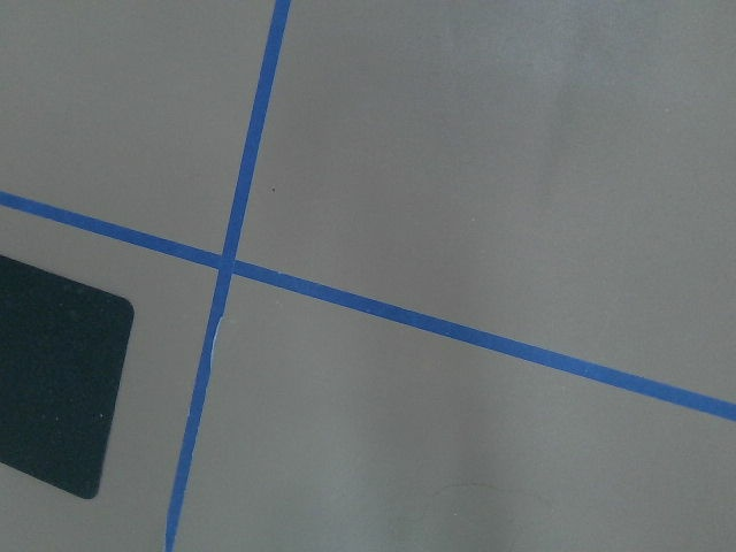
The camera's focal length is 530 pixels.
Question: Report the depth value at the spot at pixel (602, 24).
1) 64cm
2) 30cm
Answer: 2

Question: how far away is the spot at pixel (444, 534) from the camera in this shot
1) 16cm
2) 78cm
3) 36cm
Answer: 3

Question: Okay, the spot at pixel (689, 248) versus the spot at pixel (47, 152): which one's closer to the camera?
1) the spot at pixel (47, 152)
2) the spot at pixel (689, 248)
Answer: 2

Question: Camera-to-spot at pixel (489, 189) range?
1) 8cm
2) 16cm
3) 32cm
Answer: 3

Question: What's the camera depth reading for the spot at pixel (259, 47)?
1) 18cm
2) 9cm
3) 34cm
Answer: 3

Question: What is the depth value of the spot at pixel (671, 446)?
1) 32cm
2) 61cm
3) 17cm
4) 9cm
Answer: 1

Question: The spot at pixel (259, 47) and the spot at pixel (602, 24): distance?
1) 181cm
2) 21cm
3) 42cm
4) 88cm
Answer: 2

